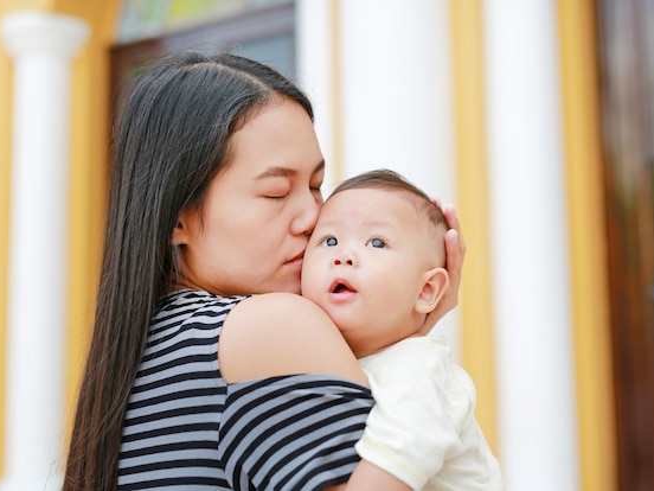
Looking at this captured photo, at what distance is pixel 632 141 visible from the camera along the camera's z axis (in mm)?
3330

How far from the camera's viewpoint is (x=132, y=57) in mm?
4823

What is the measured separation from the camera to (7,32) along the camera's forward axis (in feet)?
14.9

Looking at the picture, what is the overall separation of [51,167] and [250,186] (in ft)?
11.2

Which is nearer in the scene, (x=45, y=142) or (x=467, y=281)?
(x=467, y=281)

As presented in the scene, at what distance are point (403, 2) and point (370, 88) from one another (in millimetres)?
308

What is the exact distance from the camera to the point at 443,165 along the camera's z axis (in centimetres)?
320

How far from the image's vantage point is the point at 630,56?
3.35 meters

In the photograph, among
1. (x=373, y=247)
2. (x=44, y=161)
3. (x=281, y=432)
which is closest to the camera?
(x=281, y=432)

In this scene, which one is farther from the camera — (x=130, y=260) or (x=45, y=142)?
(x=45, y=142)

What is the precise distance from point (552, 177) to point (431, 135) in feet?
1.39

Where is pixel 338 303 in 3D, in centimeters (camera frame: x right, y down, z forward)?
(1, 8, 125)

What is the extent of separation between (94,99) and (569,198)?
258 centimetres

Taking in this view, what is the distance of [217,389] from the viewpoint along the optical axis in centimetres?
112

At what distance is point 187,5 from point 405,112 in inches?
78.0

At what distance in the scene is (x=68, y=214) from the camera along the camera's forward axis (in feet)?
14.9

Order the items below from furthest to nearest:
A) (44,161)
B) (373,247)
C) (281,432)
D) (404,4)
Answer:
(44,161), (404,4), (373,247), (281,432)

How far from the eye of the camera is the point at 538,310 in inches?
120

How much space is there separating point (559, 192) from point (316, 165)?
6.33ft

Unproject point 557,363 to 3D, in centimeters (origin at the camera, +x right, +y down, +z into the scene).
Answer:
(75, 38, 305)

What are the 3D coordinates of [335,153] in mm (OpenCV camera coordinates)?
(33, -341, 3496)

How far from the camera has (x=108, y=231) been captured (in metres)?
1.40

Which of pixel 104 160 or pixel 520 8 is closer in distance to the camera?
pixel 520 8
